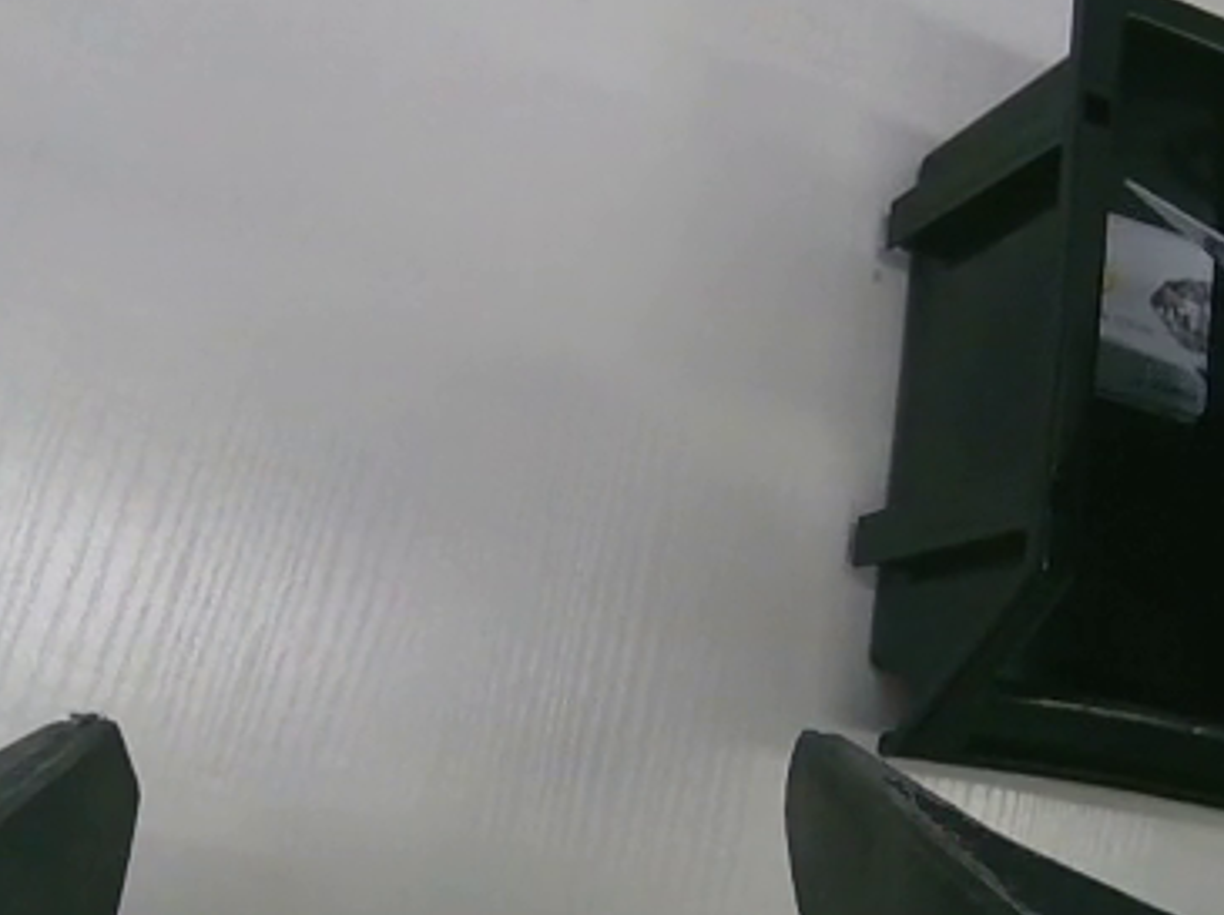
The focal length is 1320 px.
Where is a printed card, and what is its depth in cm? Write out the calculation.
Location: (1155, 323)
Edges: (1150, 412), (1160, 227)
Apparent size = sqrt((1160 - 1150)^2 + (412 - 227)^2) = 185 px
Actual size ≈ 5.5 cm
Distance from the camera = focal length * actual size / apparent size = 1320 * 5.5 / 185 = 39.2 cm
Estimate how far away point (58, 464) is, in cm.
29.3
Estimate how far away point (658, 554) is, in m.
0.33
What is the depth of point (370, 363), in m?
0.32
